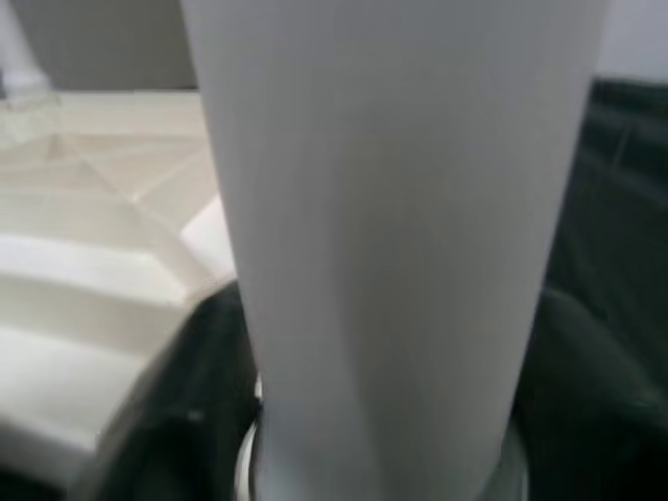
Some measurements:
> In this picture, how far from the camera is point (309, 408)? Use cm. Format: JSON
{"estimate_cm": 6}
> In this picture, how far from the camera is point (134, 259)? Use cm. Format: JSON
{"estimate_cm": 22}
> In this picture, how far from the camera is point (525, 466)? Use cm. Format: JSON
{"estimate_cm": 6}
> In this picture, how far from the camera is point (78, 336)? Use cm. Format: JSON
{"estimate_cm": 18}
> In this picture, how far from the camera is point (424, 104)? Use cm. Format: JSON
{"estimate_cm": 4}
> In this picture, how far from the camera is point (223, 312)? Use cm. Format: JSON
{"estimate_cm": 7}
